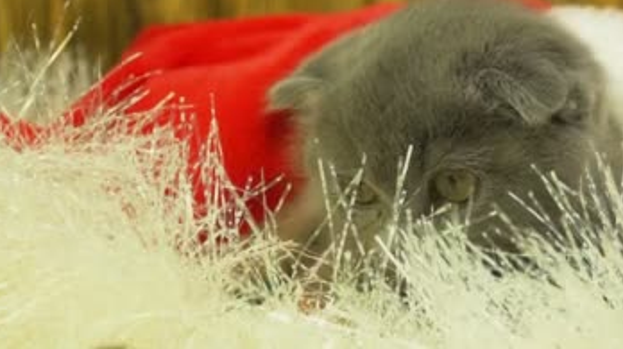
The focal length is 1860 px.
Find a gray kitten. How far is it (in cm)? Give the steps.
Position in the image: (448, 120)
Edges: (301, 149), (602, 92)
Apparent size = √((602 - 301)² + (149 - 92)²) = 306 px
Physical size ≈ 7.8 cm
Distance from the camera = focal length · physical size / apparent size = 1860 · 7.8 / 306 = 47.4 cm
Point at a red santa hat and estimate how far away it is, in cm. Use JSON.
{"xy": [267, 51], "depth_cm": 56.9}
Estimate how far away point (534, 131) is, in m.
0.47
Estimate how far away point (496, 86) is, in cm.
46.0
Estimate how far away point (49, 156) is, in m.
0.46
